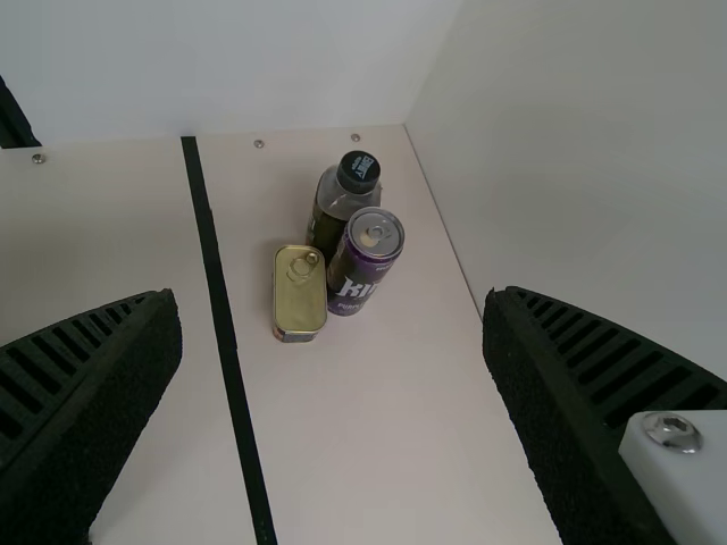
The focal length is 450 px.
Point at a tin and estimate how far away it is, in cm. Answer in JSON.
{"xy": [300, 298], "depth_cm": 47.8}
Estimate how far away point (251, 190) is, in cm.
57.2
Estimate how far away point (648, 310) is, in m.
0.37
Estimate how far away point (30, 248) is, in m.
0.47
